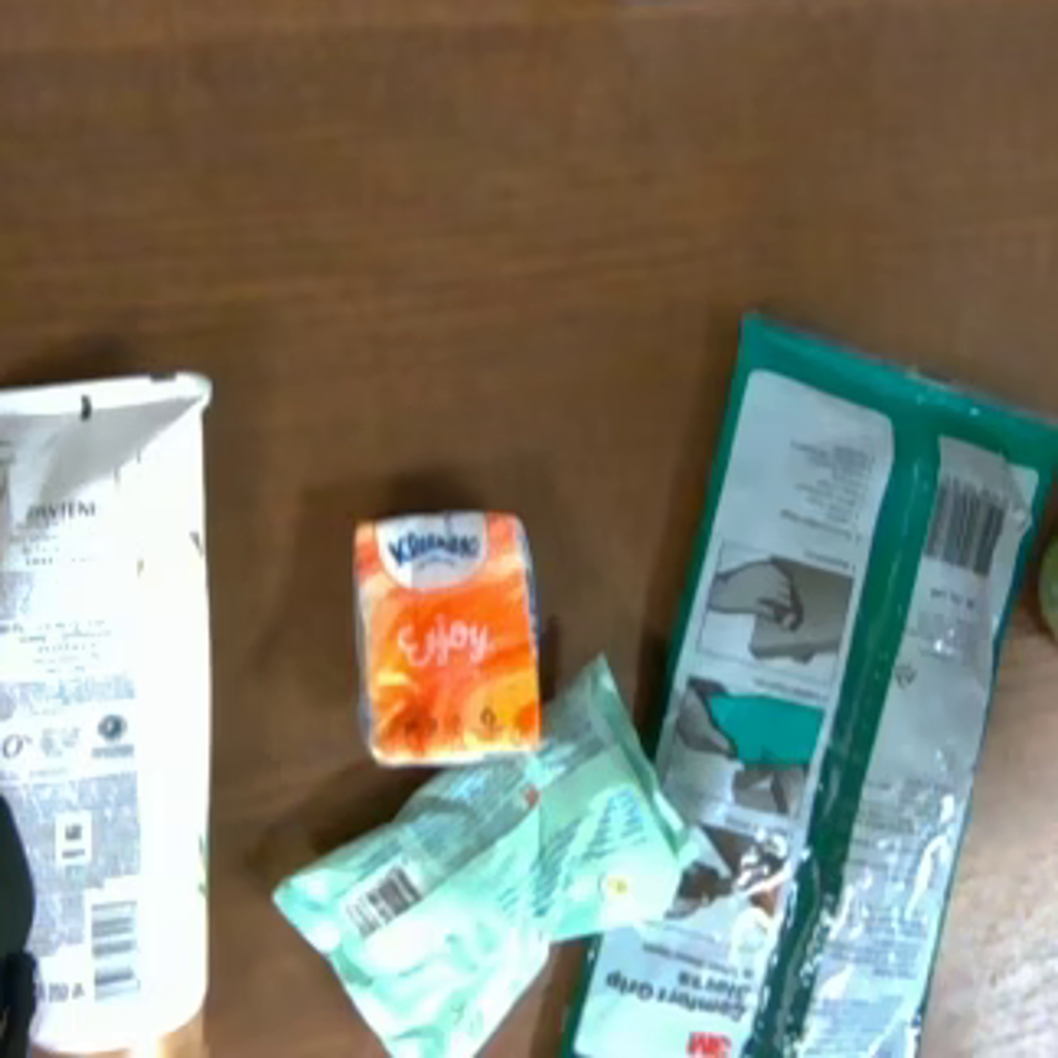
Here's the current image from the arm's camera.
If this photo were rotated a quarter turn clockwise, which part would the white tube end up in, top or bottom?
Top
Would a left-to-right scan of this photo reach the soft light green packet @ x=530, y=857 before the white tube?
No
